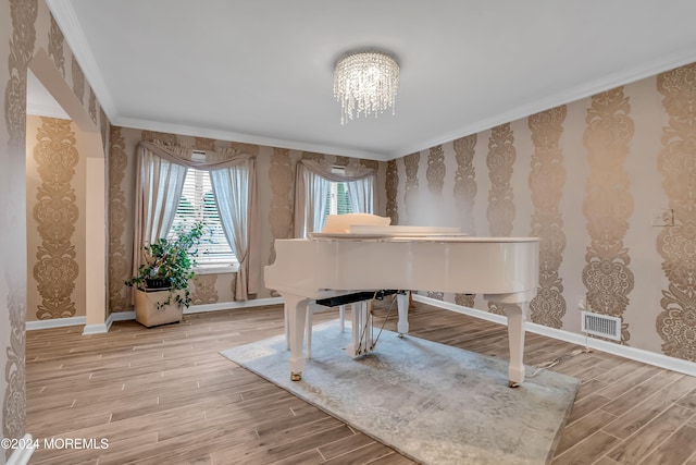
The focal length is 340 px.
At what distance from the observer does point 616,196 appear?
2934 millimetres

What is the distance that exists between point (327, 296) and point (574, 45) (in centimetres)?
246

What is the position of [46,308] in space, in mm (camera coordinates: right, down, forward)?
(-3302, 833, 3738)

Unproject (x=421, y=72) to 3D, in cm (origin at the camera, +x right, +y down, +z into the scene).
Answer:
(61, -133, 283)

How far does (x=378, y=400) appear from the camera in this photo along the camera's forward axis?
2.09 metres

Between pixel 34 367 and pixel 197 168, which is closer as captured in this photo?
pixel 34 367

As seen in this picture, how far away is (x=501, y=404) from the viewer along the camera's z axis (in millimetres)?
2045

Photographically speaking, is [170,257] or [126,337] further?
[170,257]

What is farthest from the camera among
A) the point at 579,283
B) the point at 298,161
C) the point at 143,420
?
the point at 298,161

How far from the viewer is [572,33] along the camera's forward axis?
7.41 feet

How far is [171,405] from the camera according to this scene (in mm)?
2045

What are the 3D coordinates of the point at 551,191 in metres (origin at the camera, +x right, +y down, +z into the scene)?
(2.04, -0.41, 3.42)

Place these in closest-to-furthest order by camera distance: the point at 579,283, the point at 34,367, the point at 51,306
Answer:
the point at 34,367 < the point at 579,283 < the point at 51,306

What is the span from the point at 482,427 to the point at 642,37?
2.72m

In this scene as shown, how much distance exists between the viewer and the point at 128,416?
1.92m

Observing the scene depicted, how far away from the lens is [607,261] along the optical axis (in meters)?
2.99

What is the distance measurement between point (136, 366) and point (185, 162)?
8.34ft

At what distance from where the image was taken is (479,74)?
287cm

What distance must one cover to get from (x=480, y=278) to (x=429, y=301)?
3113 millimetres

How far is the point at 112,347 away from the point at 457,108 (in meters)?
4.08

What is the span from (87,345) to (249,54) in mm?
2924

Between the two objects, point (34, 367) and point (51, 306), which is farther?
point (51, 306)

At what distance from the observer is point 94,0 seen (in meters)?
1.96
